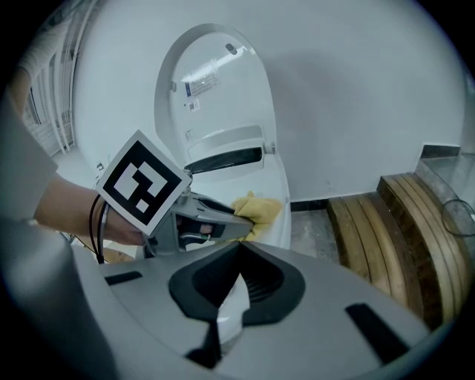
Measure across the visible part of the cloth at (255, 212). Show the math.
Real size ≈ 6.9 cm
Edges: (240, 197), (269, 227)
Size in the image = √((269 - 240)² + (227 - 197)²) = 42 px
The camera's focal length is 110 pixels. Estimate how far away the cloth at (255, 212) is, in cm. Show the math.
Depth = focal length × real size / size in the image = 110 × 6.9 / 42 = 18.1 cm
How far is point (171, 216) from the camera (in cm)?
9.0
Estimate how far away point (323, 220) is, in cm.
54.7
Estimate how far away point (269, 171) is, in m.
0.26
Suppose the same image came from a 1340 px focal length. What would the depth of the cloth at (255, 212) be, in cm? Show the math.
Depth = focal length × real size / size in the image = 1340 × 6.9 / 42 = 220.1 cm
